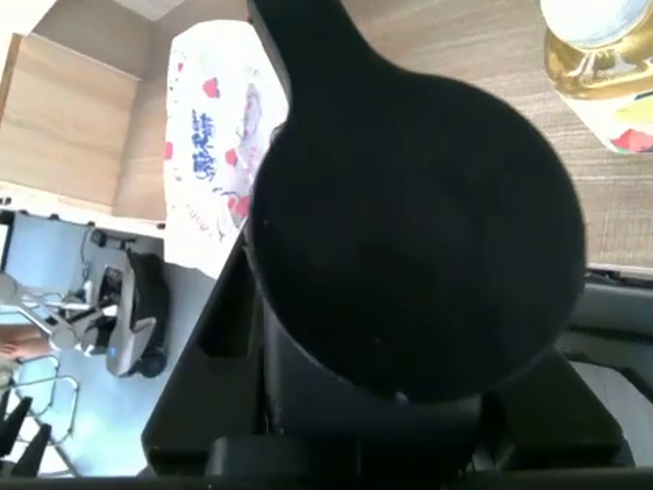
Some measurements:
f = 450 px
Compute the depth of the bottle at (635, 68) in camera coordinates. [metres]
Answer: ~0.197 m
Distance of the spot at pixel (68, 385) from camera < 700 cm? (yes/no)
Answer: yes
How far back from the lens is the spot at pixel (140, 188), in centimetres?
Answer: ~91.0 cm
